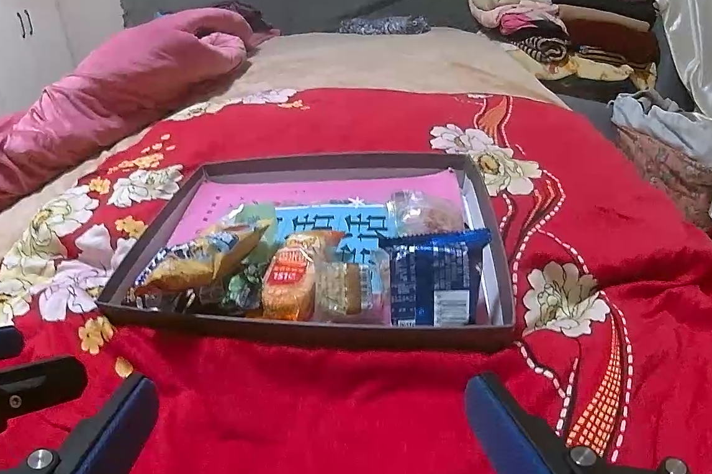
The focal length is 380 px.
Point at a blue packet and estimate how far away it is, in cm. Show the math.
Location: (434, 268)
Edges: (435, 234), (444, 326)
Span in the image = sqrt((444 - 435)^2 + (326 - 234)^2) = 92 px
True span: about 5.5 cm
Distance from the camera = focal length * true span / span in the image = 380 * 5.5 / 92 = 22.7 cm
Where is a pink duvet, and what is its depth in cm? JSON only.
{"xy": [144, 69], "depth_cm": 70.4}
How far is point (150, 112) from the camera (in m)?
0.788
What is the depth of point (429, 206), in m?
0.281
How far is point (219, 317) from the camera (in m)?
0.235
